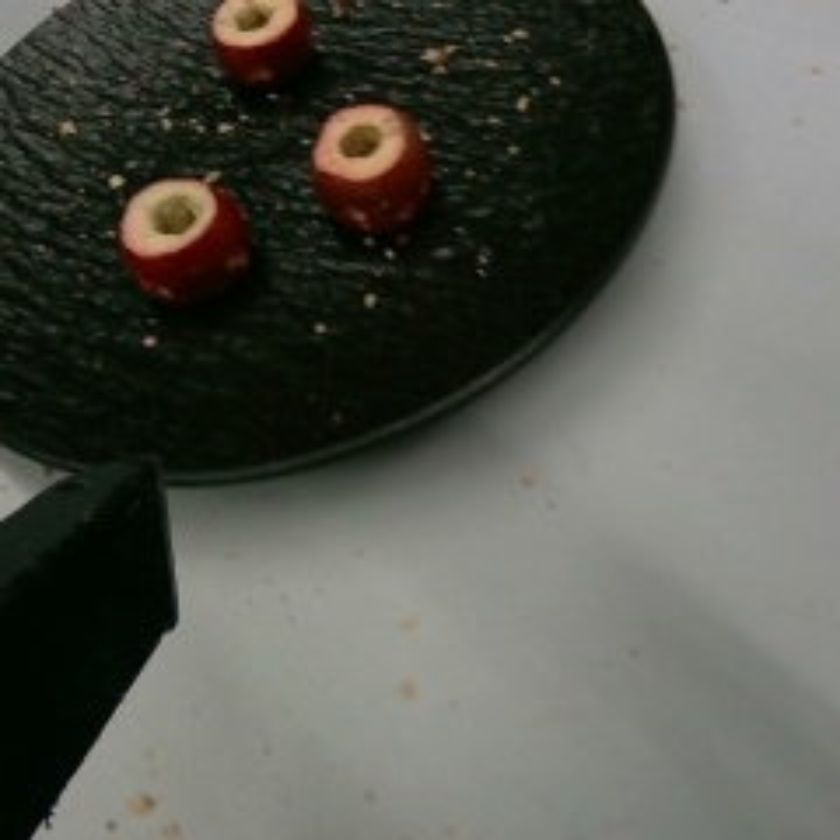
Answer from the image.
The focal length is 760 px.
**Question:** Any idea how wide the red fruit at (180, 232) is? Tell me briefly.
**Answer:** Around 1.1 inches, I'd say.

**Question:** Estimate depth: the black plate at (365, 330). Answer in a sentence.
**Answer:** I'd estimate 6.9 inches.

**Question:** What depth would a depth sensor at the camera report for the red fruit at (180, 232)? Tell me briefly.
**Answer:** Looks like 7.4 inches.

